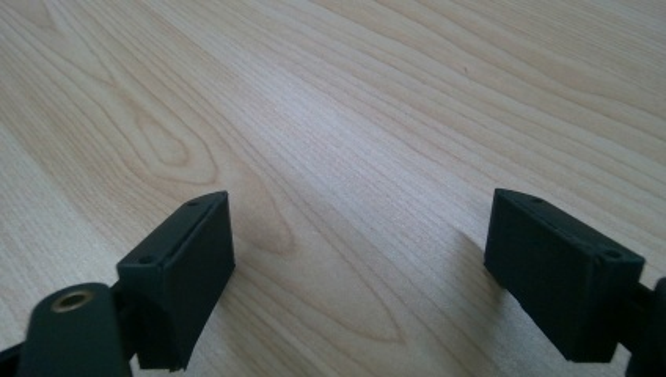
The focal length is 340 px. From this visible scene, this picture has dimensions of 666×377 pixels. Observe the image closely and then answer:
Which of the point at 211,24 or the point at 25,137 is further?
the point at 211,24

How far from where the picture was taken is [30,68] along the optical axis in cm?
14.2

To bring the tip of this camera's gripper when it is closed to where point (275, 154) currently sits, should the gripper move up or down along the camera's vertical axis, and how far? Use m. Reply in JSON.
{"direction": "up", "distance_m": 0.018}

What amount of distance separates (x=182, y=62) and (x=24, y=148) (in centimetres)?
6.6

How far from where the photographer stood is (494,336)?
0.093 meters

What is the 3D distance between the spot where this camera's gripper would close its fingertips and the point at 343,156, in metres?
0.021

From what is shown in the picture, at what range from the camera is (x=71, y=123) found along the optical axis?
12.8 centimetres

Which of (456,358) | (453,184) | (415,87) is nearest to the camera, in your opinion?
(456,358)

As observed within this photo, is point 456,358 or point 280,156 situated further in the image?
point 280,156

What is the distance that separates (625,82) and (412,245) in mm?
119

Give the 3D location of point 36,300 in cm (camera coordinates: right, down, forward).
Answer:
(-8.5, 3.3, 9.8)

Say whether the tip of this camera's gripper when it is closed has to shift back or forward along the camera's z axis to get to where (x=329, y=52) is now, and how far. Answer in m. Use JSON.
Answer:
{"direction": "forward", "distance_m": 0.035}

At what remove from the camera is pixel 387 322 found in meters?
0.095

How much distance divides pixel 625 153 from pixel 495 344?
0.290ft

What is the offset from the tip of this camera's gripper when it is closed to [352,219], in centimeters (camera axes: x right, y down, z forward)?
(-0.2, 0.3, -0.2)

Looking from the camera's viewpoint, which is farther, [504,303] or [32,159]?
[32,159]

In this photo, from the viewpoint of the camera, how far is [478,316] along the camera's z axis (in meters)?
0.096

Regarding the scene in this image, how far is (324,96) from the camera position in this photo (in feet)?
0.443

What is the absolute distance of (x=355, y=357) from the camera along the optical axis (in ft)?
0.298

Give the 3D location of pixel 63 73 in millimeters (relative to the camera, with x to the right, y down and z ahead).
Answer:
(-112, -48, 141)

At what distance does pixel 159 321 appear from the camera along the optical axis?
6.1 centimetres

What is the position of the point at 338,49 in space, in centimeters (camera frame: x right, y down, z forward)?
(0.3, -6.0, 14.8)

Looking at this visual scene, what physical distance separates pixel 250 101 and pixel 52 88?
8.1 cm

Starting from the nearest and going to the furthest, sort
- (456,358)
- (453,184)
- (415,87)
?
(456,358) → (453,184) → (415,87)

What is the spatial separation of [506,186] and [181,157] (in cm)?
11.4

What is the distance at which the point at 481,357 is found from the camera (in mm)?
91

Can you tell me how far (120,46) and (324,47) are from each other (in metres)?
0.090
